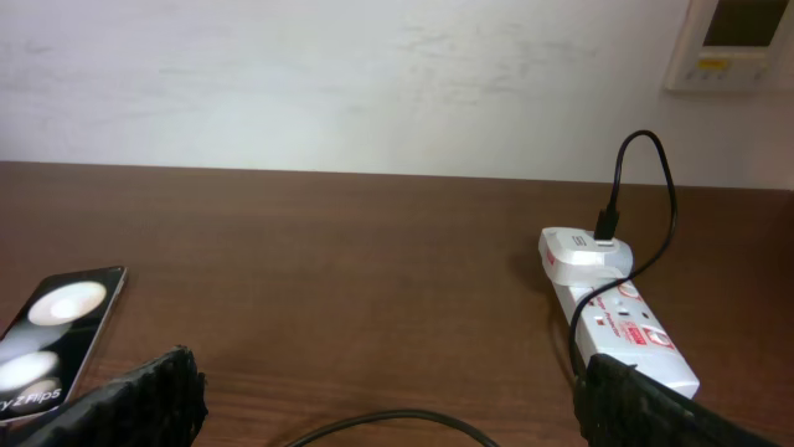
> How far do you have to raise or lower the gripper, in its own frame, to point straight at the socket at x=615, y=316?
down: 5.1 inches
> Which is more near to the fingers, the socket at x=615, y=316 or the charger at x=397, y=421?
the charger
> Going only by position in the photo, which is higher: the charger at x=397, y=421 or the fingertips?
the fingertips
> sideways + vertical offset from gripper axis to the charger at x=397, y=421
right: 0.1 inches / down: 6.3 inches
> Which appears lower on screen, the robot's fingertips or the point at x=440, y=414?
the point at x=440, y=414
